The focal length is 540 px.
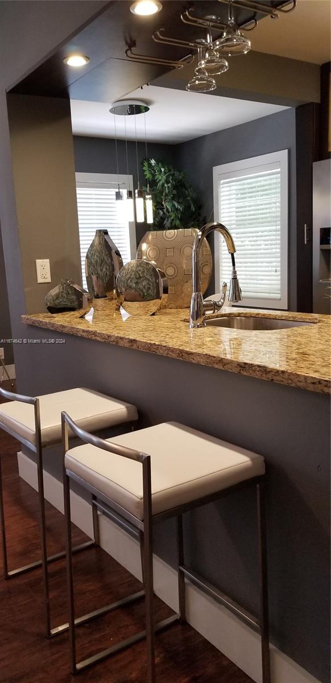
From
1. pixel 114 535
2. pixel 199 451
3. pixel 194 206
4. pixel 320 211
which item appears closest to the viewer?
pixel 199 451

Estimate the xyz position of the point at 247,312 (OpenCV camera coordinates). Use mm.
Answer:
(367, -132, 2418)

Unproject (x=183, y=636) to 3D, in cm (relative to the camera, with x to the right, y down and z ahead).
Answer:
(6, 93, 169)

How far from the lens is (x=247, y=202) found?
5.79m

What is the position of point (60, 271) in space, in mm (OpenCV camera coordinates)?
(-573, -383, 2932)

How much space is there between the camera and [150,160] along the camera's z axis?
6.35m

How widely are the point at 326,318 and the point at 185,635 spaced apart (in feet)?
4.17

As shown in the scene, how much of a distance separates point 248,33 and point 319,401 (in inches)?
121

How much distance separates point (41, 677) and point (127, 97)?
4.18 m

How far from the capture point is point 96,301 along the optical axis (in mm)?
2564

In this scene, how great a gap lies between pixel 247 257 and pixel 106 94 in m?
3.30

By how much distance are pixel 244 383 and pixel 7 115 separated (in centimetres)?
206

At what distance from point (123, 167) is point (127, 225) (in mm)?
662

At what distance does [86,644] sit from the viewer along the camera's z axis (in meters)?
1.69

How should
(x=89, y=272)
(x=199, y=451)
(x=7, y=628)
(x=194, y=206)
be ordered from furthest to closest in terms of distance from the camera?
1. (x=194, y=206)
2. (x=89, y=272)
3. (x=7, y=628)
4. (x=199, y=451)

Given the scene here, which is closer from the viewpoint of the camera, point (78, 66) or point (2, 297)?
point (78, 66)

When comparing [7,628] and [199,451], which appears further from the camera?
[7,628]

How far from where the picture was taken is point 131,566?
2.05 m

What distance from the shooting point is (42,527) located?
1737 millimetres

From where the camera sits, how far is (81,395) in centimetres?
208

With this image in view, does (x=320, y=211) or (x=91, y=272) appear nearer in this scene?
(x=91, y=272)

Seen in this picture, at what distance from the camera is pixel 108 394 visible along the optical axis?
7.17ft

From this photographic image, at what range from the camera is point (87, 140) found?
6035 mm
